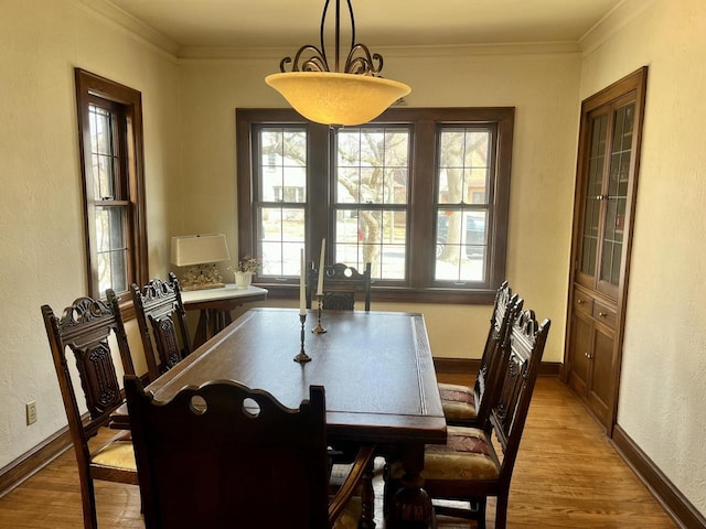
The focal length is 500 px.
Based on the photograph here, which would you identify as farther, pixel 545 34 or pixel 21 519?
pixel 545 34

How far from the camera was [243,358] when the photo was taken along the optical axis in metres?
2.17

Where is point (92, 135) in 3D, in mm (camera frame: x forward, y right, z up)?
(3229, -1671, 830)

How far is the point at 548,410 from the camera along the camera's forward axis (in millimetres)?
3498

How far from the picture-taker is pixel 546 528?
226 cm

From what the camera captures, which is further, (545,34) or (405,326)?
(545,34)

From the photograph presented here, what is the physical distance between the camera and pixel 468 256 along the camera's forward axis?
424cm

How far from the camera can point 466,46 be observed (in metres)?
3.90

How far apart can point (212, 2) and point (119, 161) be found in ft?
4.11

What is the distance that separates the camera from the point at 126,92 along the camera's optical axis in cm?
340

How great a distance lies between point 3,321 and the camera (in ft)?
7.99

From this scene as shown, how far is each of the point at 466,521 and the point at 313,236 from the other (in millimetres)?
2563

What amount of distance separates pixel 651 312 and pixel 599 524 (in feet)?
3.66

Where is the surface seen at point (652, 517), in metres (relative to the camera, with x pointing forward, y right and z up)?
(2.34, 1.39, -1.17)

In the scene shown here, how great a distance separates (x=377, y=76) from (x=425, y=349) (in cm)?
124

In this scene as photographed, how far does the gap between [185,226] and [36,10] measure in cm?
201

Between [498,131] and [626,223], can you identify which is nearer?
[626,223]

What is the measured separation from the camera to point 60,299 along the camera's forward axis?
2.83m

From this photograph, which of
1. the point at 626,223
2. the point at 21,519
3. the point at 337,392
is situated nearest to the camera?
the point at 337,392

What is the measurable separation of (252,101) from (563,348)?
3.25 metres

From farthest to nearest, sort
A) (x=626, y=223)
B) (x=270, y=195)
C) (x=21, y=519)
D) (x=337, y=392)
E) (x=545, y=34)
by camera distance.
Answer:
(x=270, y=195), (x=545, y=34), (x=626, y=223), (x=21, y=519), (x=337, y=392)

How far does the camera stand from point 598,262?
137 inches

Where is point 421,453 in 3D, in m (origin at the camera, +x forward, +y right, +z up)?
(1.66, 0.23, -0.62)
